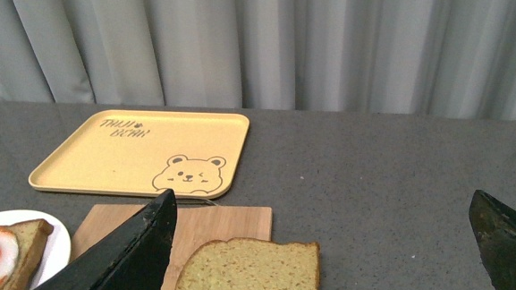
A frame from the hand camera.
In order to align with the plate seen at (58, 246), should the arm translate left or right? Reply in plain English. Left for the plate seen at (58, 246).
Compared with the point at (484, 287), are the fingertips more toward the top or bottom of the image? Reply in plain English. The fingertips are nearer the top of the image than the point at (484, 287).
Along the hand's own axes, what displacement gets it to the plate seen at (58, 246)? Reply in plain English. Shift 0.268 m to the left, 0.257 m down and 0.198 m forward.
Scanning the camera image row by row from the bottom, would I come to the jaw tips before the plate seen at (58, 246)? No.
